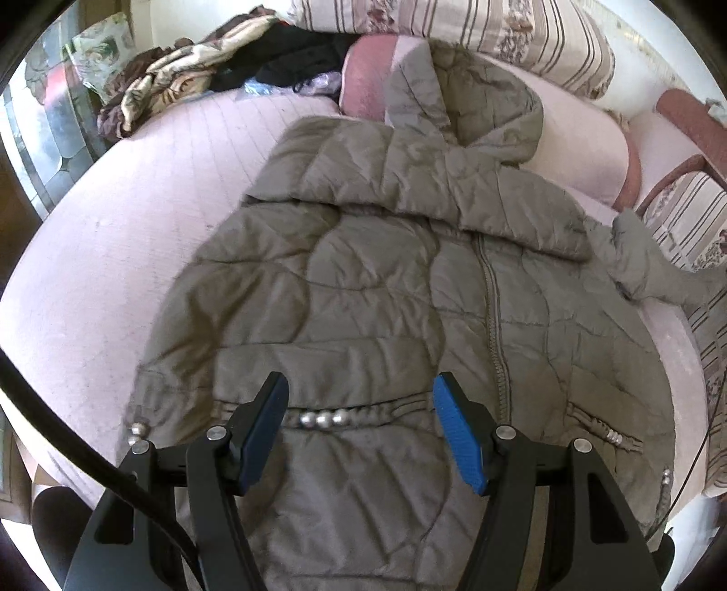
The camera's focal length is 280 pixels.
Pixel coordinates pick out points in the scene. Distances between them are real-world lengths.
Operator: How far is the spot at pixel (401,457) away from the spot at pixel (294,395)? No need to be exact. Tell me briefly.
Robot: Around 0.07 m, point to point.
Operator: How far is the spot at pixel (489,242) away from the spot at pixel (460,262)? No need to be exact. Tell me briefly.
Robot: Around 0.07 m, point to point.
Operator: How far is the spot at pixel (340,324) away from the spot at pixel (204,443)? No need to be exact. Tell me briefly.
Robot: Around 0.13 m, point to point.
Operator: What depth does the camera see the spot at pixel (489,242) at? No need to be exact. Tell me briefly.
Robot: Around 0.28 m.
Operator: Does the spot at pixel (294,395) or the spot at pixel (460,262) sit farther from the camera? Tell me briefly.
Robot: The farther one is the spot at pixel (460,262).
